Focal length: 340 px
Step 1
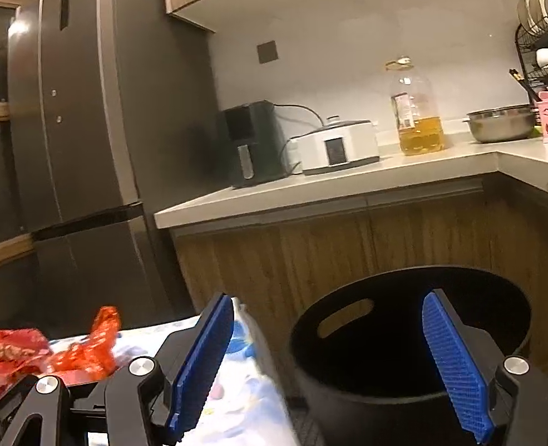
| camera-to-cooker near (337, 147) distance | 104 cm |
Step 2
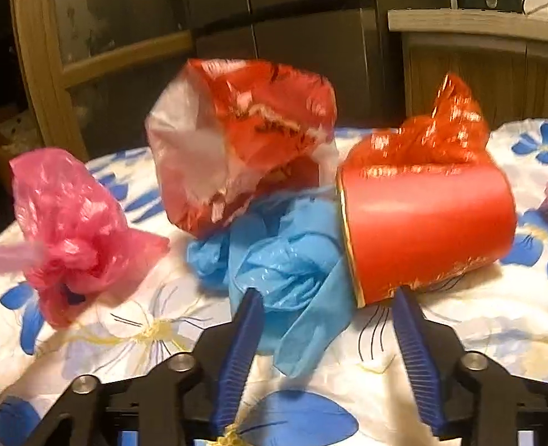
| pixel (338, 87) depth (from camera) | 80 cm |
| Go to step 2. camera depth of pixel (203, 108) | 18 cm |
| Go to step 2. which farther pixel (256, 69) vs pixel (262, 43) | Pixel (262, 43) |
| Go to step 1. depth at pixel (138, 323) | 104 cm |
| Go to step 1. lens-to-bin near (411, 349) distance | 38 cm |
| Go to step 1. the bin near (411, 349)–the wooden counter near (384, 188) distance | 48 cm |
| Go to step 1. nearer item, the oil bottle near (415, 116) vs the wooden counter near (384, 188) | The wooden counter |
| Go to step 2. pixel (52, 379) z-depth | 15 cm |
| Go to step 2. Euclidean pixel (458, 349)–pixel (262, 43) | 97 cm |
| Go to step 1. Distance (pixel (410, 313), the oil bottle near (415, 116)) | 84 cm |
